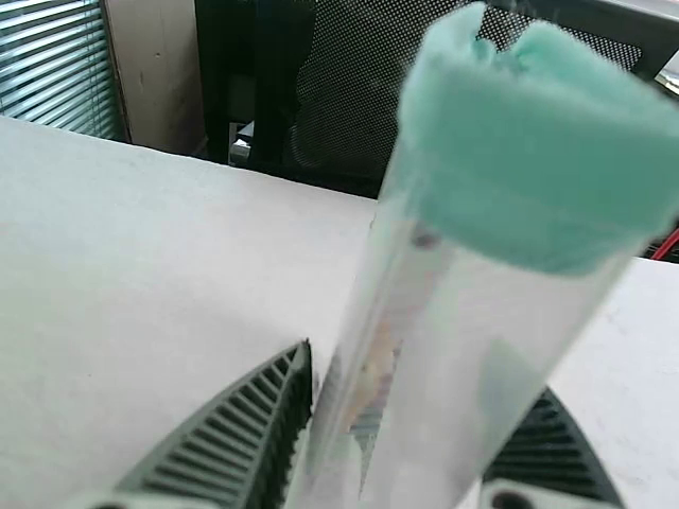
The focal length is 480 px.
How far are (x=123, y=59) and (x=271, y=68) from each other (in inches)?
19.27

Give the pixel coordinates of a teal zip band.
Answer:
(530,147)

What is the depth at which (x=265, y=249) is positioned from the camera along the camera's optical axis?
0.37m

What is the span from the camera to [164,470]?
0.08 meters

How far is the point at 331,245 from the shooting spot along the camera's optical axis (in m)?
0.40

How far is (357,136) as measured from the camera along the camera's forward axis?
2.070 ft

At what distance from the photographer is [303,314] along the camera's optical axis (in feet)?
1.07

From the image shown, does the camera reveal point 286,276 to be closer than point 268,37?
Yes

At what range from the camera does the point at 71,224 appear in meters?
0.35

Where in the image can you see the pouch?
(447, 319)

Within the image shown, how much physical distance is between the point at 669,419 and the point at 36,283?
418 millimetres

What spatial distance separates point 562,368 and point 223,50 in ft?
4.32

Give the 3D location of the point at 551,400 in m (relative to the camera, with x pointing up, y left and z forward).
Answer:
(-0.031, -0.045, 0.104)

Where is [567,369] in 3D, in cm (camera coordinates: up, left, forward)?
(-8.1, -15.9, 33.8)

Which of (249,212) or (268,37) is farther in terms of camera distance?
(268,37)

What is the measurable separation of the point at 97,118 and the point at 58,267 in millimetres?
743

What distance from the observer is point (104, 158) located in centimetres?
42.2

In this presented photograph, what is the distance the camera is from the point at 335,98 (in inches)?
23.72

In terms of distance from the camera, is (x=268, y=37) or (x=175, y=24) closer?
(x=268, y=37)
